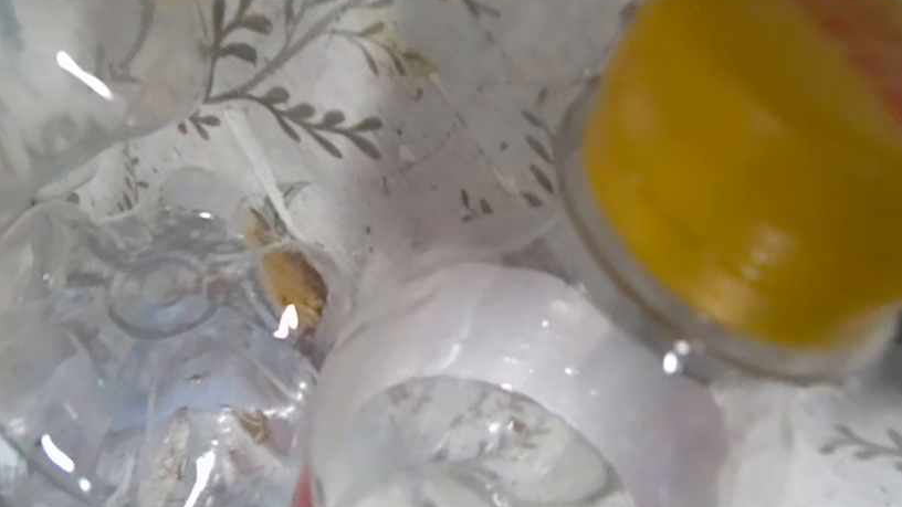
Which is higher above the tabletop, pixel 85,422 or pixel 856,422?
pixel 85,422
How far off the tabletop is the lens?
roughly 3.5 inches
